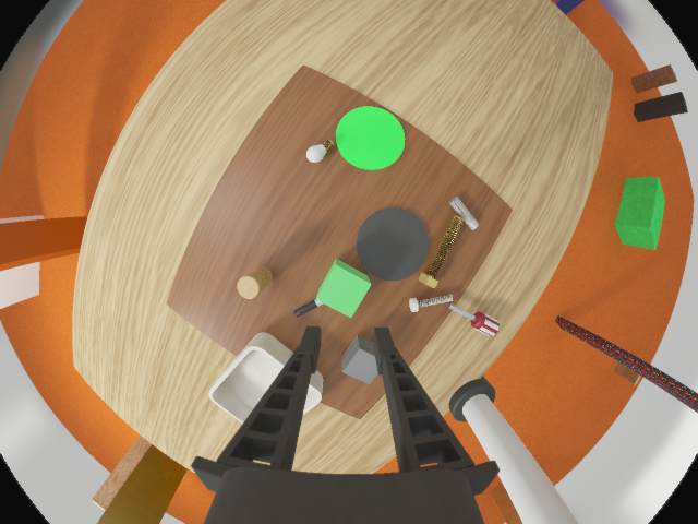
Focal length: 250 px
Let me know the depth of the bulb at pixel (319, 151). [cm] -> ~27.6 cm
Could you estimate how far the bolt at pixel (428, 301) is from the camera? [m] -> ~0.320 m
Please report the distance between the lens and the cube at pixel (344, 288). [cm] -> ~27.7 cm
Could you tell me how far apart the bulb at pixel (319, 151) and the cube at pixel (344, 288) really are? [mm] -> ~166 mm
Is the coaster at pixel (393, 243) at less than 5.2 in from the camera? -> No
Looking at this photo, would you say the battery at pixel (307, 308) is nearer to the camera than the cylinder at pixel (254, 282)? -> No
